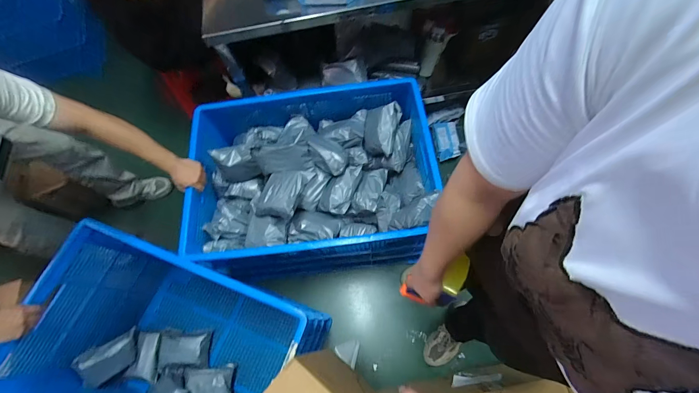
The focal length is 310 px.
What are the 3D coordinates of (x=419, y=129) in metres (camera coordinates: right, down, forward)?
(0.252, -0.242, 1.126)

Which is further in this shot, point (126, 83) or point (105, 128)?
point (126, 83)

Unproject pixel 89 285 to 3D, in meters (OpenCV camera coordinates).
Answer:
(-0.879, 0.300, 1.052)

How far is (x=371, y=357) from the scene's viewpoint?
117.0 cm

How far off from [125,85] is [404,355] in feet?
6.563

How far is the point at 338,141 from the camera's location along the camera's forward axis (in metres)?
1.087

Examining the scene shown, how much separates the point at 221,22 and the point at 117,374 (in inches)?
56.22

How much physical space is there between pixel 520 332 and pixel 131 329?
50.49 inches

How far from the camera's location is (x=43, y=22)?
4.740 feet

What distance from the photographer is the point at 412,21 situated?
1.187 meters

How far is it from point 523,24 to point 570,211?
4.868 ft

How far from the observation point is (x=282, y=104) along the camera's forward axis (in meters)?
1.088

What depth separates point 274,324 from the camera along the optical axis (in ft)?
4.092

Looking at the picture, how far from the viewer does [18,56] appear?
1504 millimetres

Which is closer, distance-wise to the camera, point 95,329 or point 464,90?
point 95,329

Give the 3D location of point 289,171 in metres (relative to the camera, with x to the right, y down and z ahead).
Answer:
(-0.192, -0.081, 1.000)

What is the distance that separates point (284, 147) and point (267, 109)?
0.776 feet

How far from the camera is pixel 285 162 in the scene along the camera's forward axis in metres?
0.988

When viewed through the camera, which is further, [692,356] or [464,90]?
[464,90]

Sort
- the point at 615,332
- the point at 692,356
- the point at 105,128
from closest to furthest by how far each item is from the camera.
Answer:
1. the point at 692,356
2. the point at 615,332
3. the point at 105,128

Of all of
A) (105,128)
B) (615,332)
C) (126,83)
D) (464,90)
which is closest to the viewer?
(615,332)

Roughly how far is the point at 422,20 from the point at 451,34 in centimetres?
18.0

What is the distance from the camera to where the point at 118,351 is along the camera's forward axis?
1.105m
